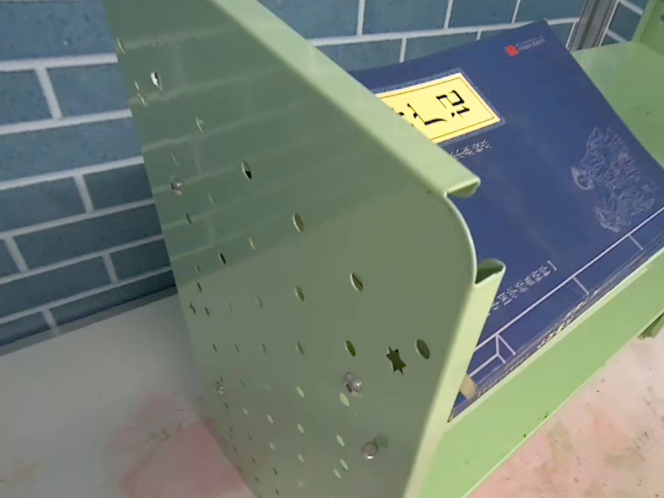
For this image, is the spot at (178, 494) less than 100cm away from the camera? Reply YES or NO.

YES.

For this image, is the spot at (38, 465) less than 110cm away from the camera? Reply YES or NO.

YES.

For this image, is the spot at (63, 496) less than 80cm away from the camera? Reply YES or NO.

YES.

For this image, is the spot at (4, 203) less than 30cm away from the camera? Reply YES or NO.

NO.

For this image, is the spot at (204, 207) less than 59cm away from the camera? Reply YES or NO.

YES.

